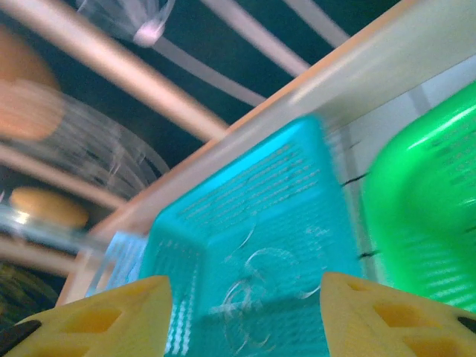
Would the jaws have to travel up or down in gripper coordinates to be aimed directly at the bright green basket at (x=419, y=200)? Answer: Down
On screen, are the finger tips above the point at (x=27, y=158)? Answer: No
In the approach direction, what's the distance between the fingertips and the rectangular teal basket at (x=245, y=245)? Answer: 30.2 centimeters
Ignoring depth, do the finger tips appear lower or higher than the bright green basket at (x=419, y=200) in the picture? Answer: Lower
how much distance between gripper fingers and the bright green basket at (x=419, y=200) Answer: 21.7 centimeters
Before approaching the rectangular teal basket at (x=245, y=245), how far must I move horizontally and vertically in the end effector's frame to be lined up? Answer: Right 0.9 centimeters, down 22.5 centimeters
